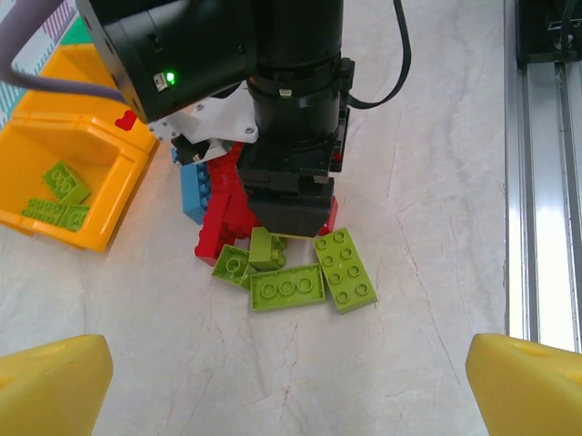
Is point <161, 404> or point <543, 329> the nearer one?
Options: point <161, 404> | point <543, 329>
point <543, 329>
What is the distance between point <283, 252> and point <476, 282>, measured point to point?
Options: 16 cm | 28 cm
16 cm
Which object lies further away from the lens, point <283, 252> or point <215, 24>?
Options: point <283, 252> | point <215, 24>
point <283, 252>
